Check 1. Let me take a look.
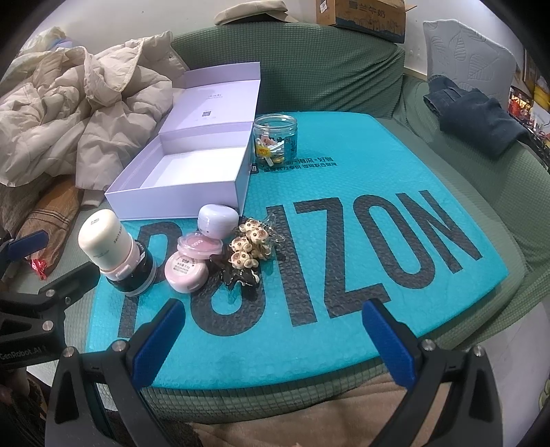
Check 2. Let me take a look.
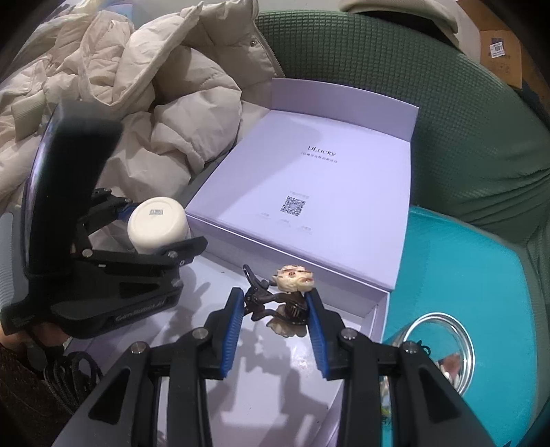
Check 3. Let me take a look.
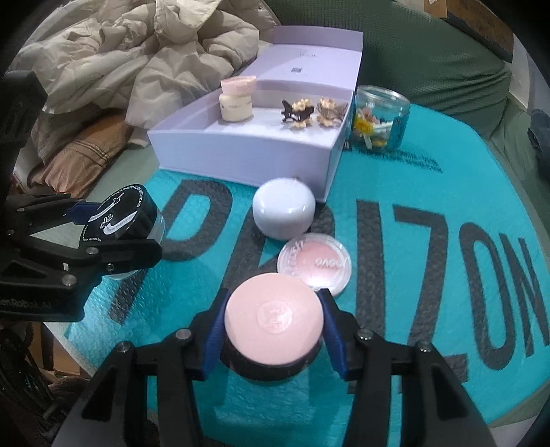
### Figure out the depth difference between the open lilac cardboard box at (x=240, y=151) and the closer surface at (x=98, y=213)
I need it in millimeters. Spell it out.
sixty-four millimetres

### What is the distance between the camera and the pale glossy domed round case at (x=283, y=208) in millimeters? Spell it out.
one hundred fifty-three millimetres

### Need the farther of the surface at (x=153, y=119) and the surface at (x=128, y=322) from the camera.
the surface at (x=153, y=119)

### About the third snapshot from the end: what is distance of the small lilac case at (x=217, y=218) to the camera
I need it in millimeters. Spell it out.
two hundred thirty-five millimetres

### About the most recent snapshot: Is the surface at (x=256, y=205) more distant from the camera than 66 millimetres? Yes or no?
yes

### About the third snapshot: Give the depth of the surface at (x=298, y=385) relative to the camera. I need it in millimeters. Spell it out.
one hundred ten millimetres

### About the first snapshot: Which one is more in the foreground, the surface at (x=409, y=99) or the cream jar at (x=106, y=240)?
the cream jar at (x=106, y=240)

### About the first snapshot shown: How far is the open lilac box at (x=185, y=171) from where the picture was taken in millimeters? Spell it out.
three hundred sixty-seven millimetres

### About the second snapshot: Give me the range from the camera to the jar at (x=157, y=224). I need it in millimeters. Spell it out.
one hundred forty-six millimetres

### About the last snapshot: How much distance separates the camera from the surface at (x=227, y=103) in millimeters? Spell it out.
two hundred seventy-nine millimetres

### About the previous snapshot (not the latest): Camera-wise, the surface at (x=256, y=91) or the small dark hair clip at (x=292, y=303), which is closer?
the small dark hair clip at (x=292, y=303)

